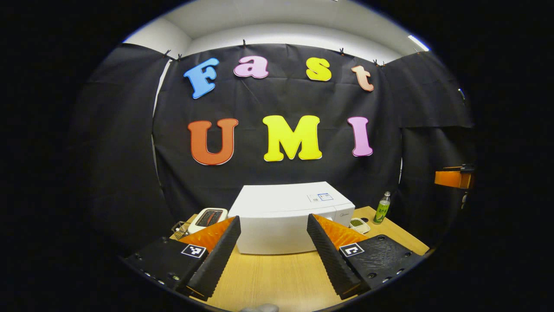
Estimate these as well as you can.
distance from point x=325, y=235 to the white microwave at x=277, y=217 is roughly 274 millimeters
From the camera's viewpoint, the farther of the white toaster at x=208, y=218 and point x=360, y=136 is point x=360, y=136.
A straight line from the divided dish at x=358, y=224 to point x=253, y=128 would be 808 millimeters long.
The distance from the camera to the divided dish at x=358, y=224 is 517 millimeters.
